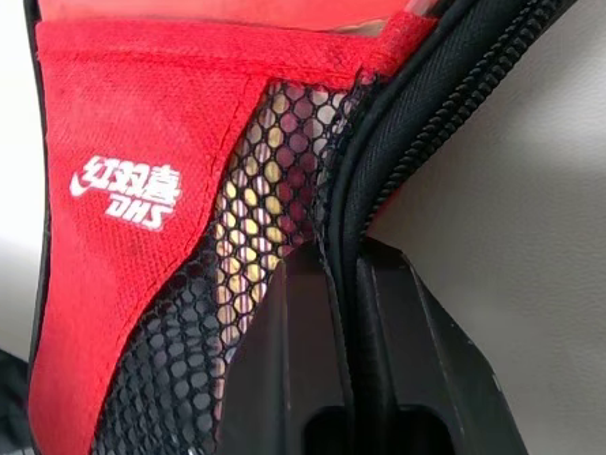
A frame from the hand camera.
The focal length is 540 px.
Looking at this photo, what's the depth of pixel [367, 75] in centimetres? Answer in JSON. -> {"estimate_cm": 8.0}
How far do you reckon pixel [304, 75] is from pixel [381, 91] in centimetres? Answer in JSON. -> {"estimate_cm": 1.9}
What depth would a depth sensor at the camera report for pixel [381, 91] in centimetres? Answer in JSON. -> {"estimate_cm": 8.0}
